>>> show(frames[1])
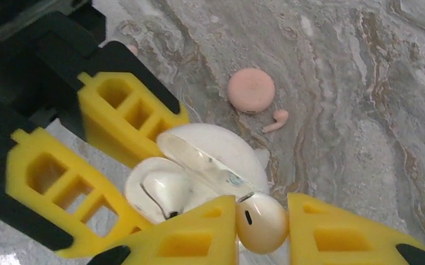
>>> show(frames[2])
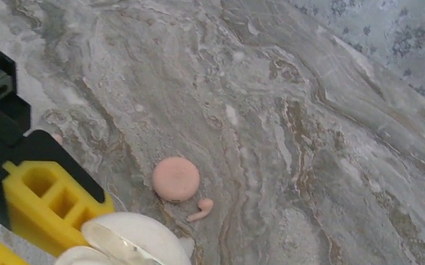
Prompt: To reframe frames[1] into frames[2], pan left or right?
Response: Right.

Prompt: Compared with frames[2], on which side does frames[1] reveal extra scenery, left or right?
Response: Left.

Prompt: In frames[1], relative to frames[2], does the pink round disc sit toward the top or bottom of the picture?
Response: Top.

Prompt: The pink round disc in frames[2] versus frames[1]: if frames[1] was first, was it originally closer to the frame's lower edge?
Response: No.

